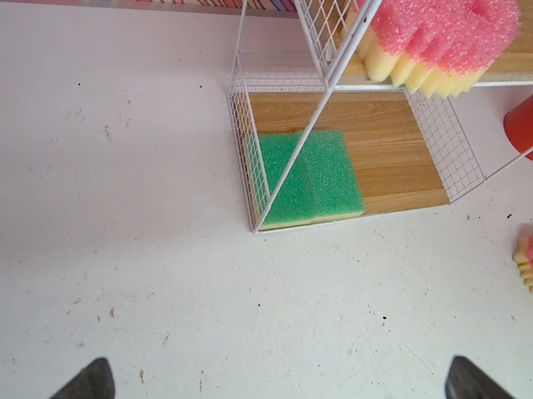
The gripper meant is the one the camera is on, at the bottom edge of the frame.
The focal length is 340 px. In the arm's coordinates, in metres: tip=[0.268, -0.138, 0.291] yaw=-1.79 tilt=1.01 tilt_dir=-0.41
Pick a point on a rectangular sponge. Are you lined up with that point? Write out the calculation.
Rectangular sponge: at (321, 195)
Where the gripper would land if lowered vertically: (199, 387)
Error right in the picture: about 0.124 m
Error up in the picture: about 0.193 m
Picture right, in the arm's axes = (cos(yaw), sin(yaw)) = (cos(-1.79), sin(-1.79)) = (-0.217, -0.976)
Picture up, in the arm's axes = (-sin(yaw), cos(yaw)) = (0.976, -0.217)
Move = error right * picture right + error up * picture up = 0.124 * (-0.217, -0.976) + 0.193 * (0.976, -0.217) = (0.161, -0.163) m
Target = tip + move = (0.268, -0.138) + (0.161, -0.163) = (0.429, -0.301) m
Distance to move = sqrt(0.161^2 + (-0.163)^2) = 0.229 m
Lined up (within 0.02 m)? 0.229 >= 0.02, so no
